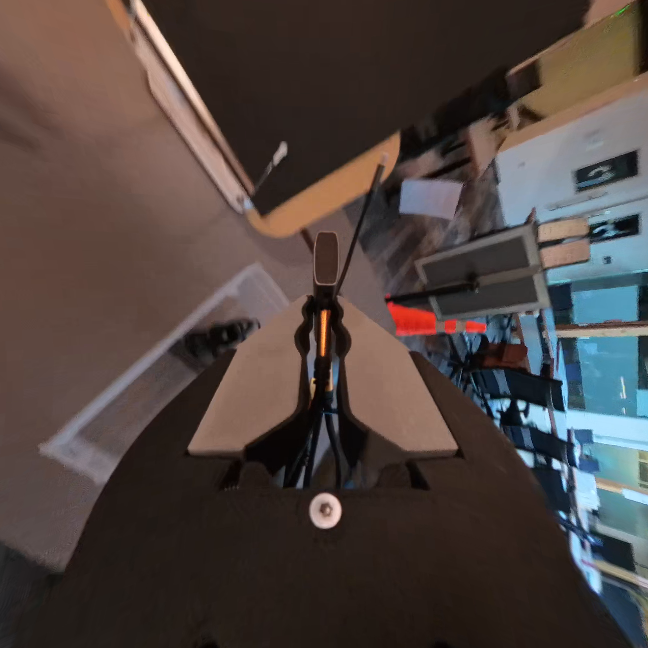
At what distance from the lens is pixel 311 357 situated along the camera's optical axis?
1.585ft

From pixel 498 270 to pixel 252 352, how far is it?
82.8 cm

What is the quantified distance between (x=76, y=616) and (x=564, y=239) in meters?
3.232

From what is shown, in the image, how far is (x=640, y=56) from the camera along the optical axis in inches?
174.78

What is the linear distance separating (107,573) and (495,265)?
2.868 ft

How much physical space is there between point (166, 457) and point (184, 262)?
40.4cm

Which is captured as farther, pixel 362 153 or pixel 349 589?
pixel 362 153

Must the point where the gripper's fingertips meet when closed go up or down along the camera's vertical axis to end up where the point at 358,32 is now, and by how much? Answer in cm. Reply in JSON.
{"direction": "up", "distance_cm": 31.2}

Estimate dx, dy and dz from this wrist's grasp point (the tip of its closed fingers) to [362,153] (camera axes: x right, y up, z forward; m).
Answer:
(0.052, 0.212, 0.208)

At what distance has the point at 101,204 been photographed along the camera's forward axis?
341mm

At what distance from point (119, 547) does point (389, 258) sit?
2.396 meters

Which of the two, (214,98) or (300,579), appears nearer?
(300,579)

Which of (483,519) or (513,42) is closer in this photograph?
(483,519)

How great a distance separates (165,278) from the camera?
1.271 feet

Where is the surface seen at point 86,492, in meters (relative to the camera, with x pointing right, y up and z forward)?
(-0.274, -0.195, 0.314)

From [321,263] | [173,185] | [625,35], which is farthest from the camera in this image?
[625,35]

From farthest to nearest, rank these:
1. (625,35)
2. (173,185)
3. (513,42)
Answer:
(625,35)
(173,185)
(513,42)

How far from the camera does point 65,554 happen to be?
29.8 centimetres

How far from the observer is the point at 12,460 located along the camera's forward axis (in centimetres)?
27.5

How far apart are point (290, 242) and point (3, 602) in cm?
107.0

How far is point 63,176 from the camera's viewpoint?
1.043 ft

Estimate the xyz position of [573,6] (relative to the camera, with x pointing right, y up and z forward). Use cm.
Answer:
(28.1, 35.8, 30.7)

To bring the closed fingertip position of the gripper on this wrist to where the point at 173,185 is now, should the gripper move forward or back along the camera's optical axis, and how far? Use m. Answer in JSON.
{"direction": "forward", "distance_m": 0.252}

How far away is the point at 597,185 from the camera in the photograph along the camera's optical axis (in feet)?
15.959

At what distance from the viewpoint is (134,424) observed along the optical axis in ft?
1.147

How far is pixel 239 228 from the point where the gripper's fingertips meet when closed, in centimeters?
38.9

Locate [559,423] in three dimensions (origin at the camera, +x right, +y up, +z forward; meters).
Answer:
(2.687, -1.132, 3.108)
